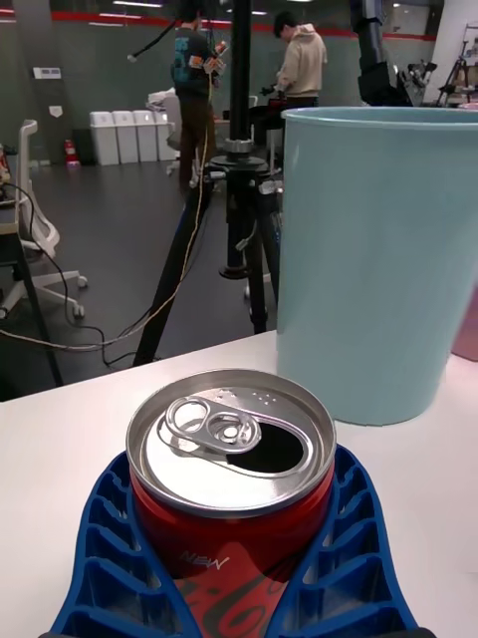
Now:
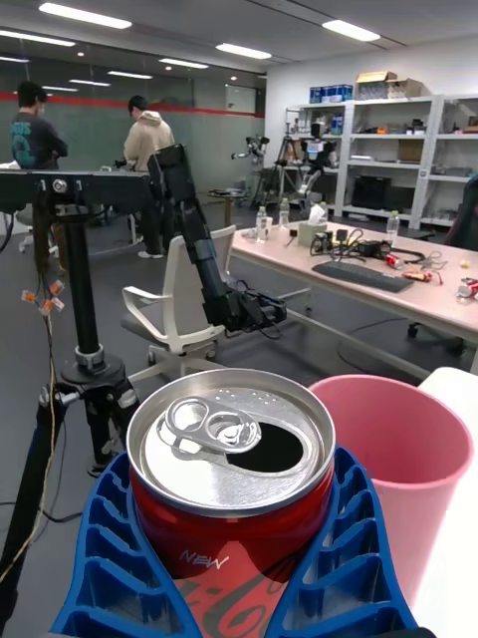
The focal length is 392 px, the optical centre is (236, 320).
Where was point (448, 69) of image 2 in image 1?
out of view
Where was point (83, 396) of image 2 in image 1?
[227, 176]
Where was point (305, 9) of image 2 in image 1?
out of view
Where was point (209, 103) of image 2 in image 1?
hidden
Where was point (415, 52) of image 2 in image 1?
out of view
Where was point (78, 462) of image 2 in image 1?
[202, 341]
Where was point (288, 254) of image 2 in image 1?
hidden
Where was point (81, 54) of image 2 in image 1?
out of view
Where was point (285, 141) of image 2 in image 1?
[457, 65]
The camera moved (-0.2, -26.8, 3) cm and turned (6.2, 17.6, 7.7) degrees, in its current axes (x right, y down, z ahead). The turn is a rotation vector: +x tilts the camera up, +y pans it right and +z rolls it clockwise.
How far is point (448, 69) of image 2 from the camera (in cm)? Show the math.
Match in image 1: out of view, so can't triangulate
Estimated depth ≈ 583.5 cm
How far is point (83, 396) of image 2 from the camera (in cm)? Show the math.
Match in image 1: (227, 176)
Lens distortion: small
Corrected for the turn = (227, 176) rotated by (-6.2, -17.6, -7.7) degrees = (87, 226)
Parallax in y = 226 - 396 = -170 px
Pixels from centre = 226 - 320 = -94 px
Depth = (focal length * move down - pixels from centre * move ahead) / parallax = (392 * (-26.8) - (-94) * 3) / (-170) = (-10505.6 - (-282)) / (-170) = -10223.6 / (-170) = 60.1 cm
